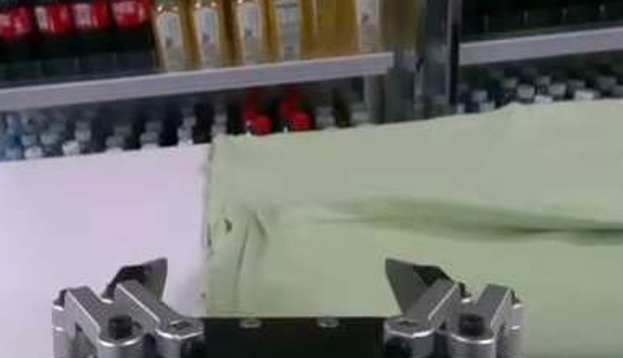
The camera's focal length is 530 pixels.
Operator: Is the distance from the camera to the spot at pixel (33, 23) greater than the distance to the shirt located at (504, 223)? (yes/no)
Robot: Yes.
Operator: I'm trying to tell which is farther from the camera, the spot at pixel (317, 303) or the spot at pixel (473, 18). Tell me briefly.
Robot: The farther one is the spot at pixel (473, 18).
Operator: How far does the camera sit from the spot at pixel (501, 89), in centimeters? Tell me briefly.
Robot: I'd estimate 121.0cm.
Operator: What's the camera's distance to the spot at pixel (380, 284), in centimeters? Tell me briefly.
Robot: Estimated at 29.8cm.
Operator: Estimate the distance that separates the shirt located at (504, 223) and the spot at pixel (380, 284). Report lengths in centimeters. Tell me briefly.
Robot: Approximately 9.9cm.
